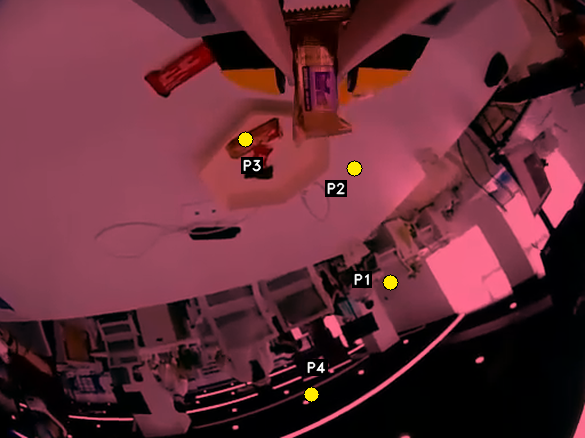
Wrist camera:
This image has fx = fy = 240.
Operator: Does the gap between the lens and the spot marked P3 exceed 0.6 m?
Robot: No.
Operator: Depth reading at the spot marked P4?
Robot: Approximately 4.53 m.
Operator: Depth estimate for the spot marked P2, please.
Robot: Approximately 0.51 m.
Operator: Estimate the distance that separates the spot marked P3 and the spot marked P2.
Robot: Approximately 0.29 m.
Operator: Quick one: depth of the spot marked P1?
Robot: Approximately 5.85 m.
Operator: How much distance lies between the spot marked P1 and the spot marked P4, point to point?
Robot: Approximately 3.51 m.
